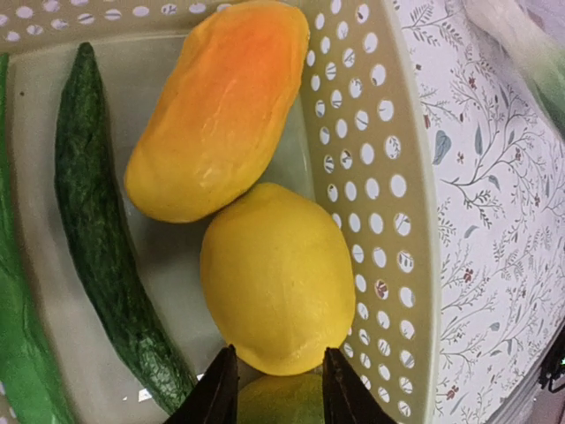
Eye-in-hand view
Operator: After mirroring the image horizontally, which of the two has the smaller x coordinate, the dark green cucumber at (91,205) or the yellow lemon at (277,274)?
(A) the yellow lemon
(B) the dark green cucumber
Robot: A
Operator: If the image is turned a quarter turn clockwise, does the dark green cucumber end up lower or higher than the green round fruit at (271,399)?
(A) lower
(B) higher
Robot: B
